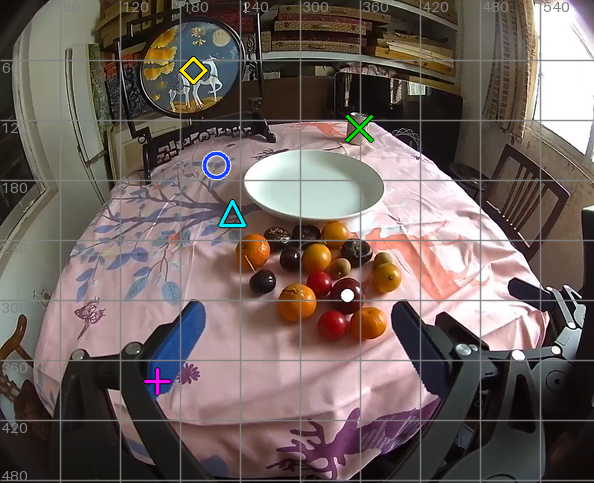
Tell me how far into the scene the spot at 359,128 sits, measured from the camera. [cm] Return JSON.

{"result_cm": 57.9}

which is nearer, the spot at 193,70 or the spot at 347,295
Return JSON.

{"result": "spot at 347,295"}

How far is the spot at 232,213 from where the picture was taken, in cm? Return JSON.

{"result_cm": 37.6}

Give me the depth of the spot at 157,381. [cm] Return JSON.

{"result_cm": 5.8}

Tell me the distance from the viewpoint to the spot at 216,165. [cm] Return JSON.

{"result_cm": 51.1}

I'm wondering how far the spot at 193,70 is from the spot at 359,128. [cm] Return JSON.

{"result_cm": 48.7}

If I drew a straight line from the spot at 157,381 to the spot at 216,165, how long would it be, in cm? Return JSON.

{"result_cm": 52.5}

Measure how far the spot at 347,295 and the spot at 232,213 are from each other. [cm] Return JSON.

{"result_cm": 24.0}

